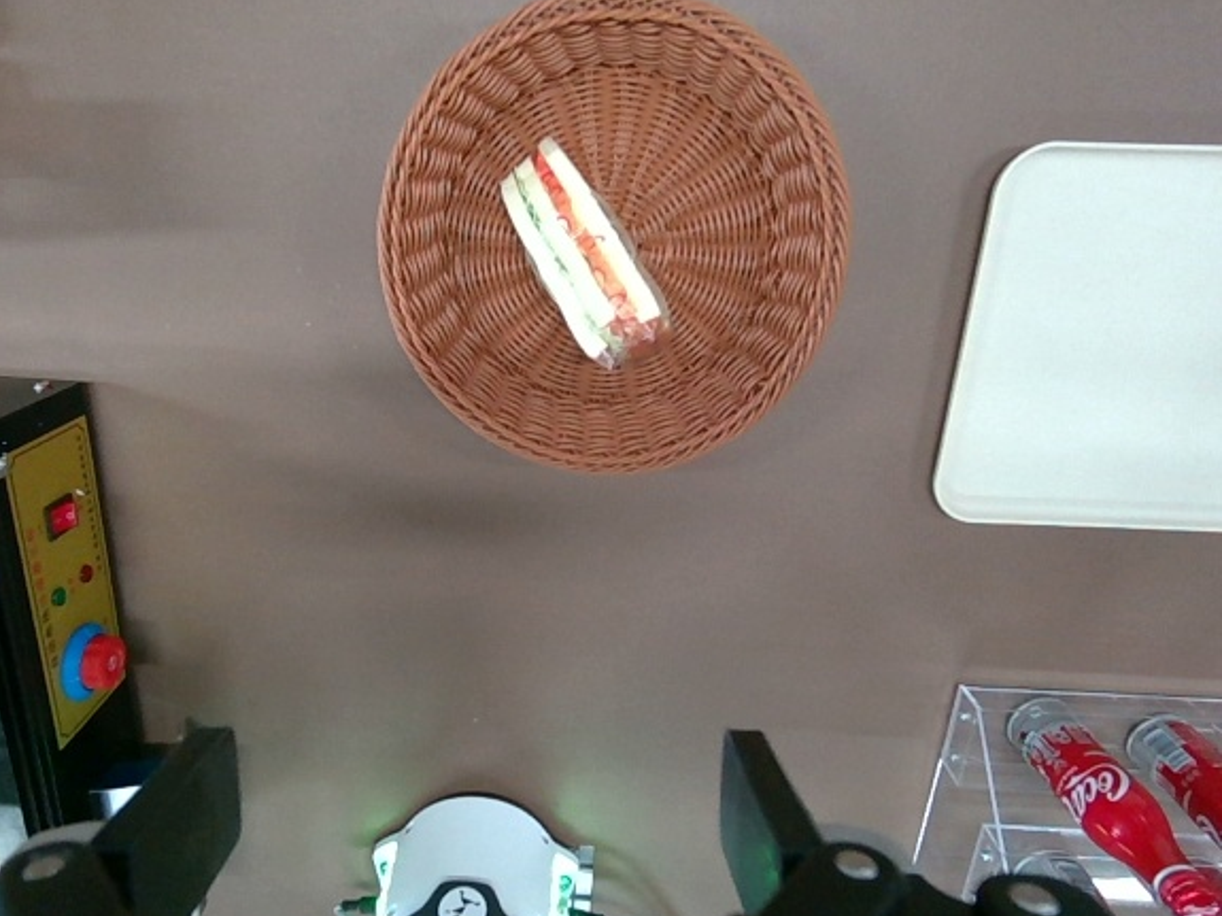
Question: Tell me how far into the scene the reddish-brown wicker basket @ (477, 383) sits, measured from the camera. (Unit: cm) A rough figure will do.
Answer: 57 cm.

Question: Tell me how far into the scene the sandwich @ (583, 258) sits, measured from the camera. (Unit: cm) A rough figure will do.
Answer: 48 cm.

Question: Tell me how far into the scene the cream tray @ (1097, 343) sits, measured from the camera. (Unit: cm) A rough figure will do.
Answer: 57 cm.

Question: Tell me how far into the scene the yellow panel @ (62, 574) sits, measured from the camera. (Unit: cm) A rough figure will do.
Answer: 59 cm.

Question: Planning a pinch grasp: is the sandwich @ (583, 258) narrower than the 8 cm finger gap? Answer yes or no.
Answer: Yes.

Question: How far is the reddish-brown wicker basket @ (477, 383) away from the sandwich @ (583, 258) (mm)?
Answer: 129 mm.

